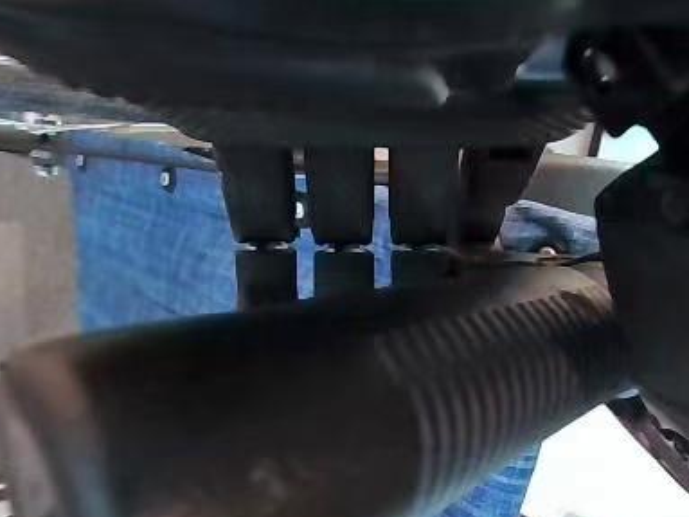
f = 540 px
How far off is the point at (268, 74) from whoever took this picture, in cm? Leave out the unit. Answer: 5.9
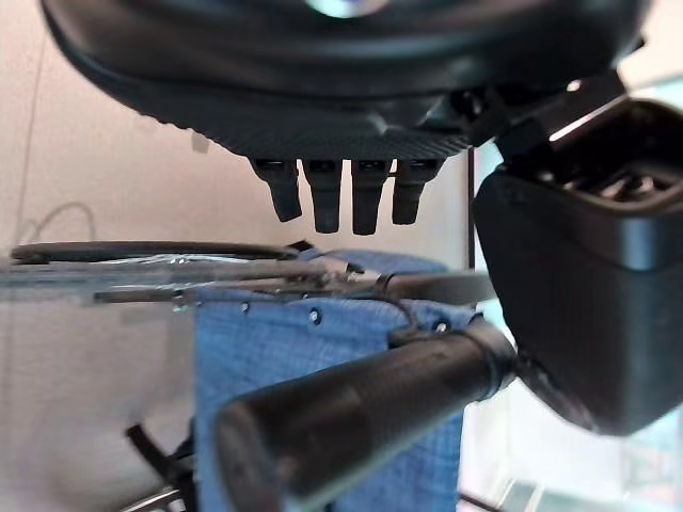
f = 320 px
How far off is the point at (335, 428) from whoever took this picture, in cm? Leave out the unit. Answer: 6.7
